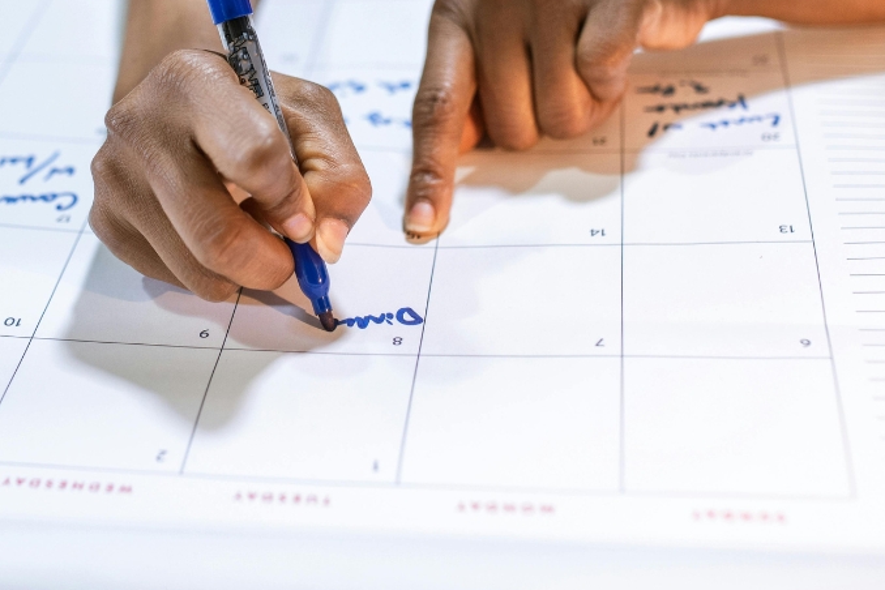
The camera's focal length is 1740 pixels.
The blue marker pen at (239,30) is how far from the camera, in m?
~0.522 metres
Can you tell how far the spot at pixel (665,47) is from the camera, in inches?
~24.5 inches
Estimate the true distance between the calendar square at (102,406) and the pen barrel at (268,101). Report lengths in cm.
~10.1 centimetres
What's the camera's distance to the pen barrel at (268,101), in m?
~0.518 metres
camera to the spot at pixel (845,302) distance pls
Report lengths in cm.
~50.6 centimetres
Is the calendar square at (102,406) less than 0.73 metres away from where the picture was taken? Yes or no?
yes
